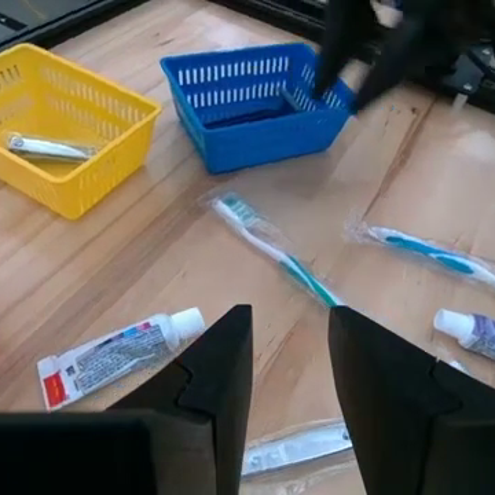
**Tapping the silver tube near (x=51, y=149) on its right edge sends it which way, toward the centre or away from the centre of the image?**
away from the centre

**Would shifting the gripper to the right, as the camera sees it, shrink its sideways misalignment with the silver tube near (x=51, y=149)?**
no

**If this photo were printed on thin paper and viewed from the printed side, on which side would the small tube near (x=118, y=355) be: right or left?**
left

**Which is nearer to bumping into the top border of the picture: the small tube near (x=118, y=355) or the silver tube near (x=51, y=149)?**
the silver tube

**Someone sees this photo directly on a screen. Which half, left or right, should they look at to find the small tube near (x=118, y=355)?**
left

